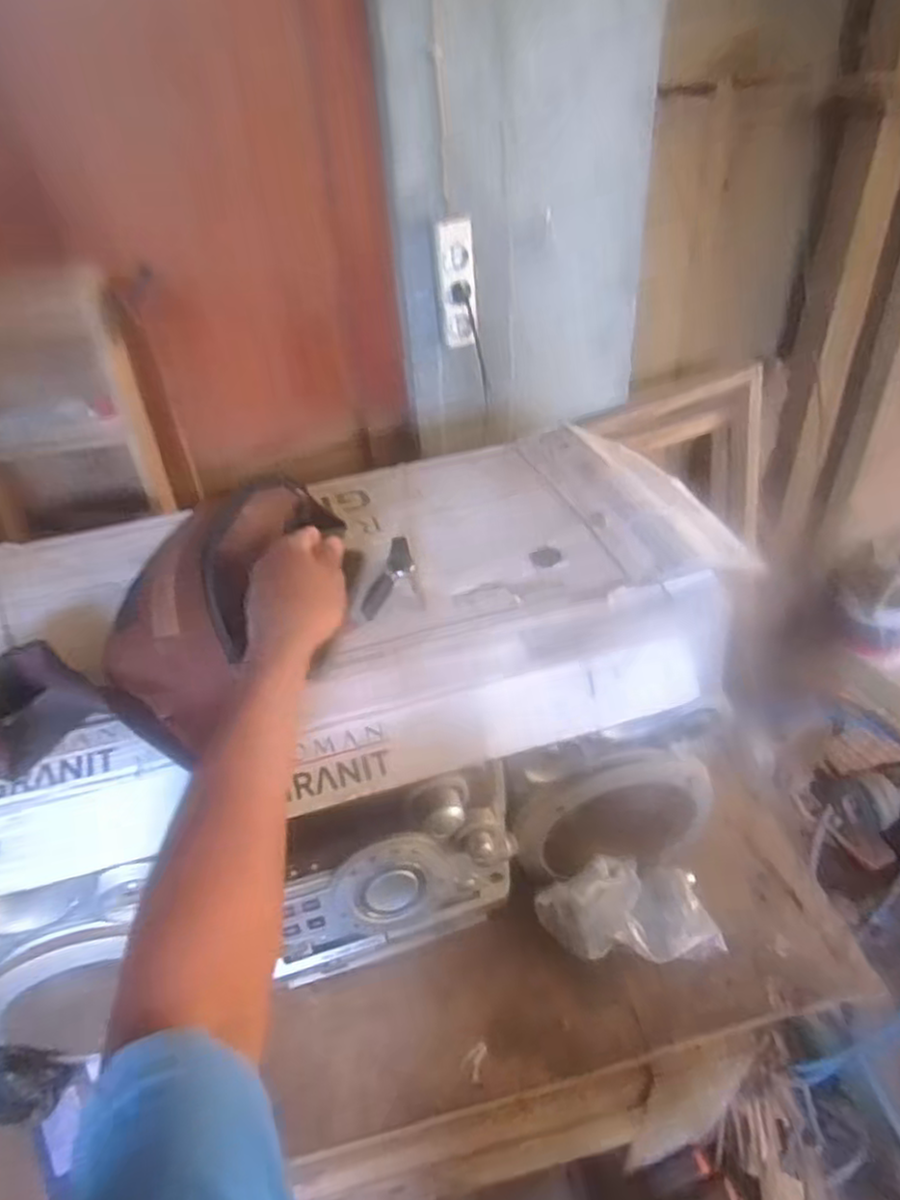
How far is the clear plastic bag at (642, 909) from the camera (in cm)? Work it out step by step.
Endpoints: (534, 908), (712, 918)
True span ≈ 17.1 cm
Span in pixels = √((712 - 534)² + (918 - 908)²) = 178 px
Focal length ≈ 720 px
Depth = focal length · true span / span in pixels = 720 · 17.1 / 178 = 69.2 cm
